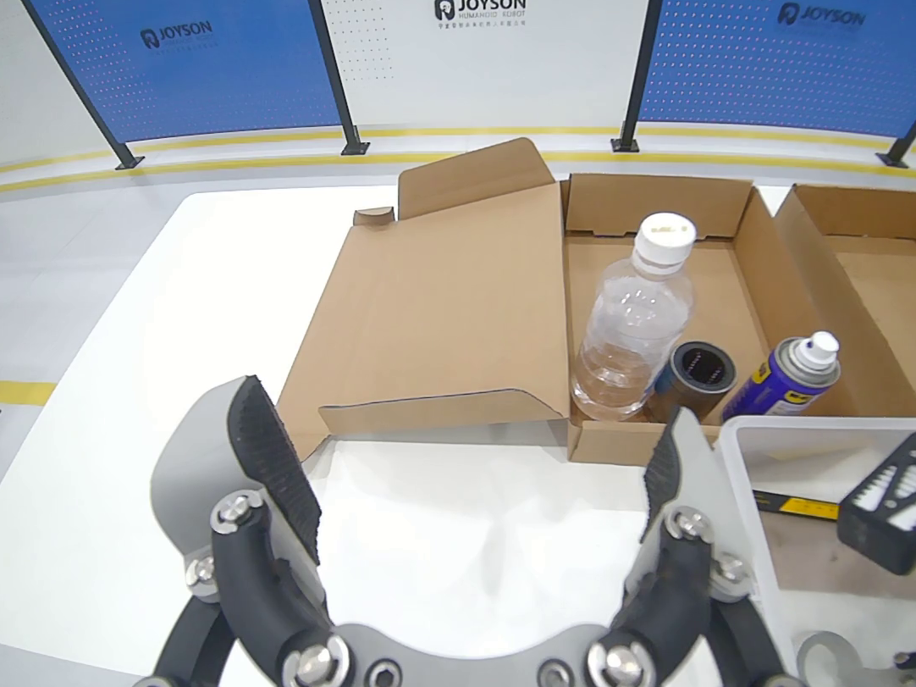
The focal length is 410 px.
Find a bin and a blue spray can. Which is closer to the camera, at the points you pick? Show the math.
Bin: pixel (735, 452), depth ≈ 24.4 cm
Blue spray can: pixel (788, 373), depth ≈ 27.6 cm
Depths: 24.4 < 27.6
Closer: bin
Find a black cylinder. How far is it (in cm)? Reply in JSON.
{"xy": [699, 370], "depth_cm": 32.3}
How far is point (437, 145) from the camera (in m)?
2.169
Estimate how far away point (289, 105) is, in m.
2.093
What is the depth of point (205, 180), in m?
2.156
